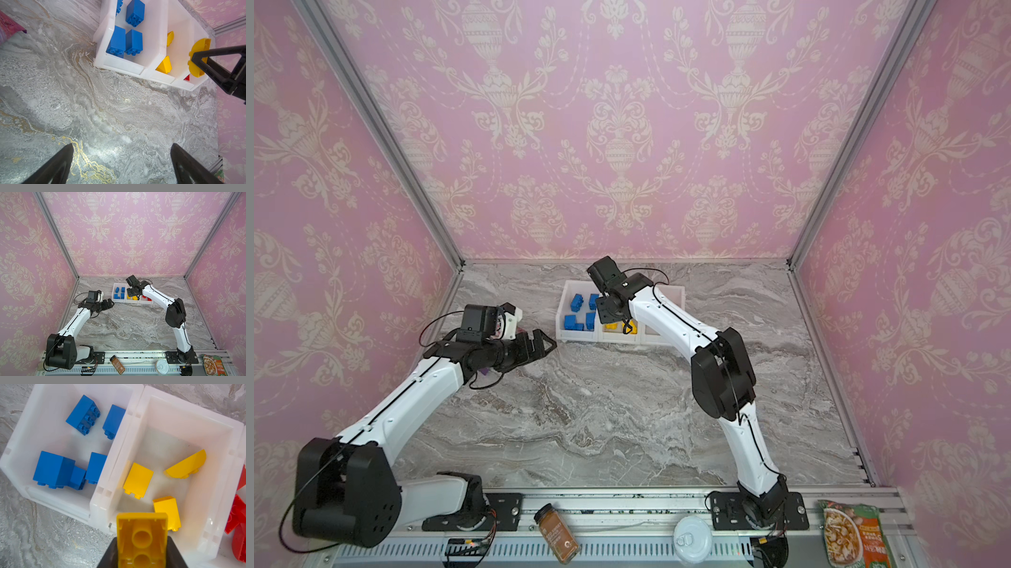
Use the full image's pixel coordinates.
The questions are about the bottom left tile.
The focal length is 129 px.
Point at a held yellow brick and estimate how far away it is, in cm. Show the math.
Position in the image: (142, 549)
Edges: (118, 550), (166, 550)
Span in the image = 166 - 118 = 48 px
Physical span ~ 3.0 cm
Depth = focal length * physical span / span in the image = 129 * 3.0 / 48 = 8.1 cm
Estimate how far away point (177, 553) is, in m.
0.076
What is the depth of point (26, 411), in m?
0.148
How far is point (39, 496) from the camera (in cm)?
17.7
